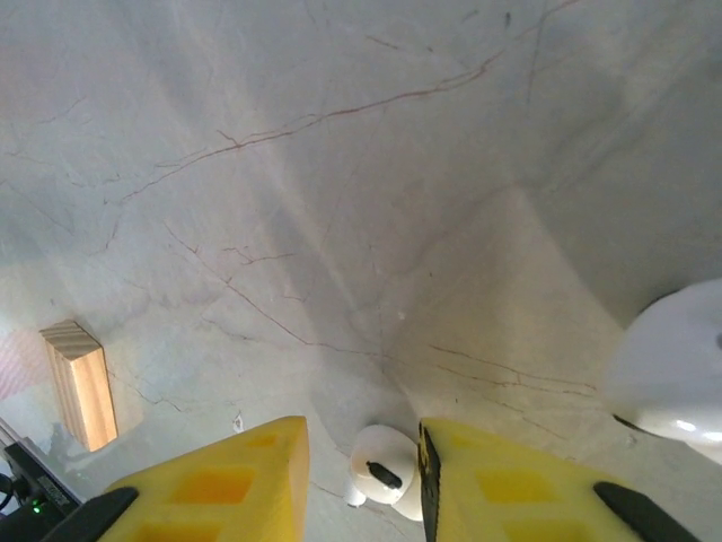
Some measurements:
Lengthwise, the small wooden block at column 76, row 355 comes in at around 65mm.
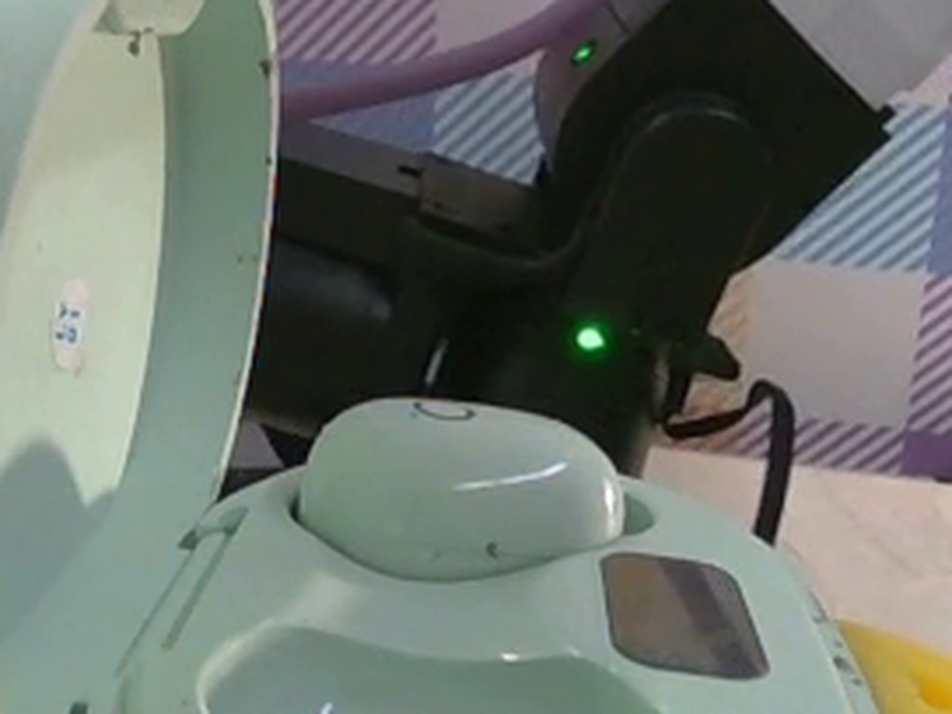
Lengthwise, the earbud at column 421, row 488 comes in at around 20mm.
